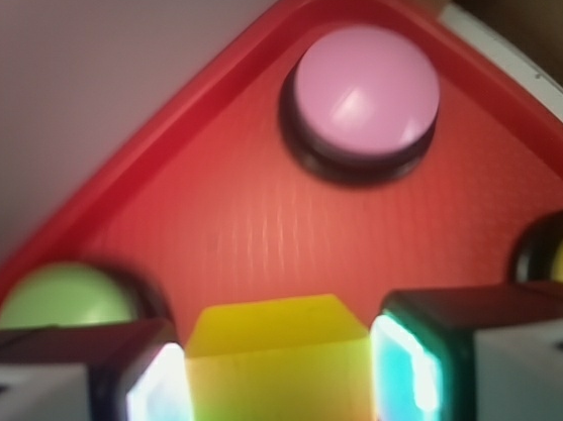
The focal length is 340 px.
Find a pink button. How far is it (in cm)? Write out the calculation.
Location: (366, 92)
Endpoints: (295, 73), (437, 109)
Apparent size = √((437 − 295)² + (109 − 73)²) = 146 px
Actual size ≈ 7.4 cm
Distance from the camera = focal length × actual size / apparent size = 340 × 7.4 / 146 = 17.2 cm
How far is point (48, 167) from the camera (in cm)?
16.6
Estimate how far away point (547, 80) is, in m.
0.210
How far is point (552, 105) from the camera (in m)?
0.207
